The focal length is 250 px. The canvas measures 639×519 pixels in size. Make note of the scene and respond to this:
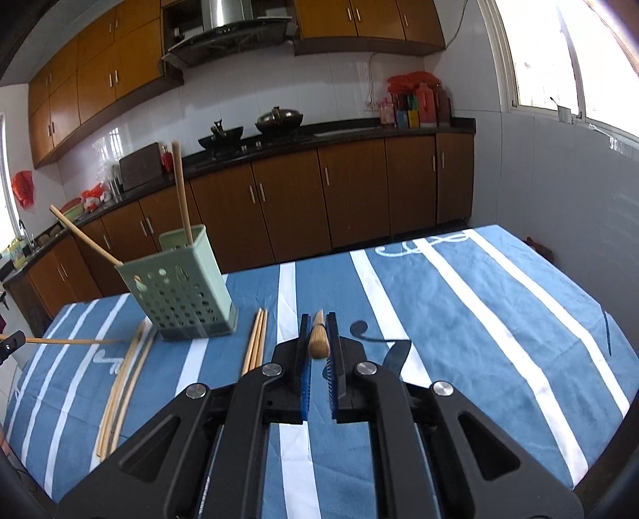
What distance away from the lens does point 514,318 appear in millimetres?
252

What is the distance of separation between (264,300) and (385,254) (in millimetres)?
229

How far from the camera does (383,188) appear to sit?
1.48m

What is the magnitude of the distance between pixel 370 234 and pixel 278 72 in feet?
4.67

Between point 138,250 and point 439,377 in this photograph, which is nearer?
point 439,377

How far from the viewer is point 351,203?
1496mm

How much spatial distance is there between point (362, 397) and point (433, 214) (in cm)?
180.2

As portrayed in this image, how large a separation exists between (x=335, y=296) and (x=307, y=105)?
5.846 ft

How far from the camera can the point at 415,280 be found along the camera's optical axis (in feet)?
1.20

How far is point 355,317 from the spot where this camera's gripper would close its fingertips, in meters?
0.20

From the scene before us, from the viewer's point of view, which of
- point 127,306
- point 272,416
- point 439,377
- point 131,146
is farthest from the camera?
point 131,146

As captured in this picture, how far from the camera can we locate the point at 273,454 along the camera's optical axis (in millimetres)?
173

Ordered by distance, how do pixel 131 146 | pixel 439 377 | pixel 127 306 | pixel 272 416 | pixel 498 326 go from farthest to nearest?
pixel 131 146 → pixel 127 306 → pixel 498 326 → pixel 439 377 → pixel 272 416

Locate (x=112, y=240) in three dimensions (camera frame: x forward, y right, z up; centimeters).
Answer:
(126.3, -144.3, 13.0)

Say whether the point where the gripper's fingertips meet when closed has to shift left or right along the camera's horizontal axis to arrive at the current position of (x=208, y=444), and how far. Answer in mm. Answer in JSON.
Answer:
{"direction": "left", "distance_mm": 35}

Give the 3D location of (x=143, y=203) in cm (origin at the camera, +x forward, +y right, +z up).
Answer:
(121.6, -109.1, 34.8)

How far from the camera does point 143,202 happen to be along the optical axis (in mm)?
1216

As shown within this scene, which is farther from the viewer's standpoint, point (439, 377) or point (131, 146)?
point (131, 146)

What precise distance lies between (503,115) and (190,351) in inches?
73.02

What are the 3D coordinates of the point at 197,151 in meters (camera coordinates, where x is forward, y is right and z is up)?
(1.641, -0.955, 0.844)

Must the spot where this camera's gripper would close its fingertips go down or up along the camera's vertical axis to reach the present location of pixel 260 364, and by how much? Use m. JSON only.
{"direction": "down", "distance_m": 0.088}

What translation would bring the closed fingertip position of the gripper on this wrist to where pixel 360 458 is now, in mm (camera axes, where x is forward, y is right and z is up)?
(32, 34, -138)

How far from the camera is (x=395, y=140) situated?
1338 millimetres

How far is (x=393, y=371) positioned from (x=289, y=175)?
50.54 inches

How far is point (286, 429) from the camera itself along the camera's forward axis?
0.642ft

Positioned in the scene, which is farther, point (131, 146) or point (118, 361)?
point (131, 146)

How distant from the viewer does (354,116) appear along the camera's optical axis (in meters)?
1.74
